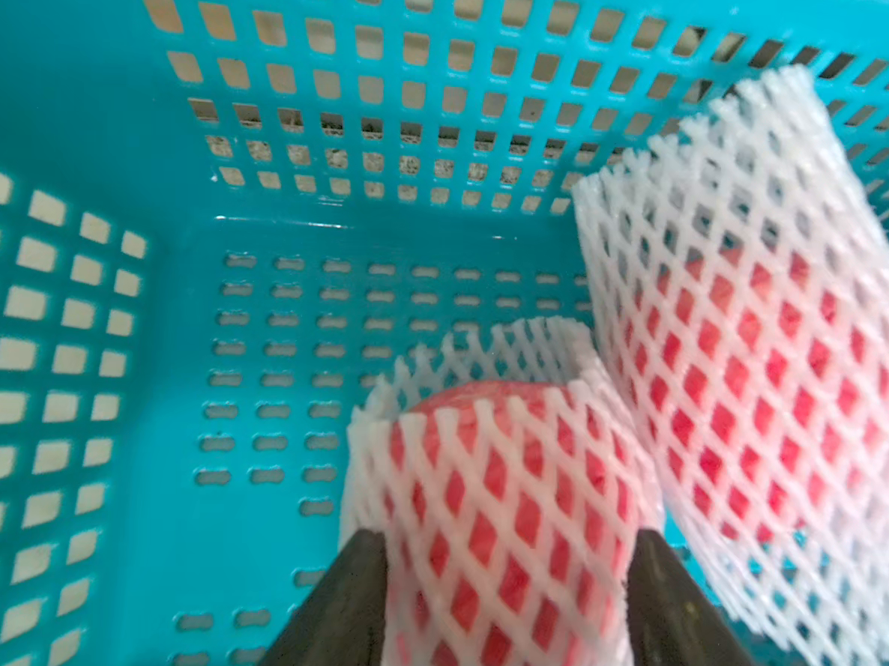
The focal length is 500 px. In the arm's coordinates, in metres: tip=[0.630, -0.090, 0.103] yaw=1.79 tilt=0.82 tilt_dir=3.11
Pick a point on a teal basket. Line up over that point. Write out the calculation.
Teal basket: pixel (234, 77)
Spot straight below the gripper: (508, 552)
Gap right in the picture ≈ -0.065 m
Gap up in the picture ≈ 0.099 m
Picture right, in the arm's axes = (cos(yaw), sin(yaw)) = (cos(1.79), sin(1.79)) = (-0.217, 0.976)
Picture up, in the arm's axes = (-sin(yaw), cos(yaw)) = (-0.976, -0.217)
Move = gap right × picture right + gap up × picture up = -0.065 × (-0.217, 0.976) + 0.099 × (-0.976, -0.217) = (-0.083, -0.085) m
Goal = tip + move = (0.630, -0.090) + (-0.083, -0.085) = (0.547, -0.175) m
Length of the move = √((-0.083)² + (-0.085)²) = 0.119 m
Lined up already (within 0.02 m)? 0.119 ≥ 0.02, so no
